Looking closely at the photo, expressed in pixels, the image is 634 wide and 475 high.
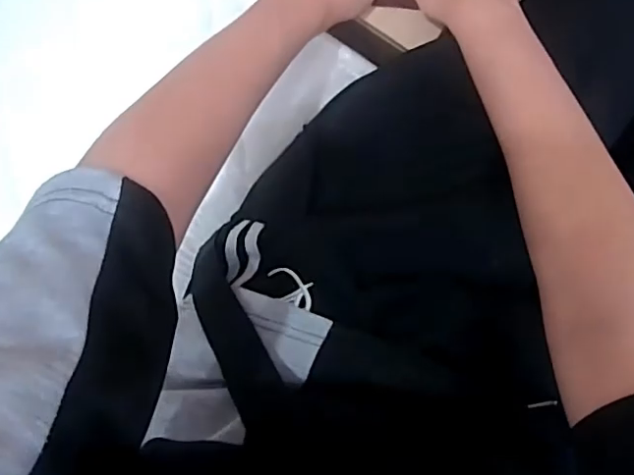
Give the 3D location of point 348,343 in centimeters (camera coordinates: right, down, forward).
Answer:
(1.8, 6.3, 35.3)

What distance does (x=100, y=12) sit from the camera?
17.53 inches

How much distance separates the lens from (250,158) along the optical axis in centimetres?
46.4

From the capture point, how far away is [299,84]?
45.6 centimetres

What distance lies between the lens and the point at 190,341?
0.39 m

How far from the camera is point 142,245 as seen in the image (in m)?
0.24

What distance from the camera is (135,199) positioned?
0.795ft

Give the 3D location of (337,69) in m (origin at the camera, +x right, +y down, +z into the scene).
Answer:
(0.015, -0.127, 0.444)

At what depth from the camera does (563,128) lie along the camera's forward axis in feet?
0.92

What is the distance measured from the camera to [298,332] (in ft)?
1.18

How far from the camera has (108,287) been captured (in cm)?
21.3
